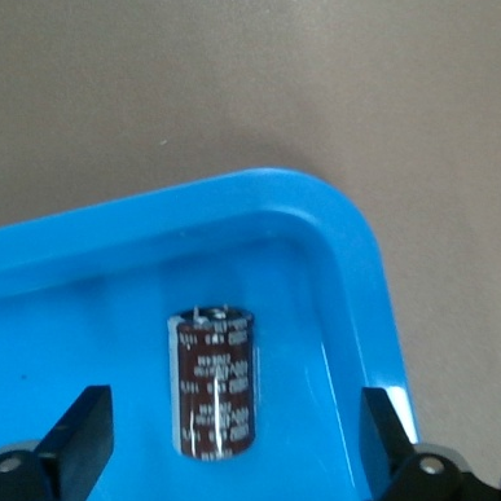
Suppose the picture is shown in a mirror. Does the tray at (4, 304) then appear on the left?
no

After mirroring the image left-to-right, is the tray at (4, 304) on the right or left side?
right

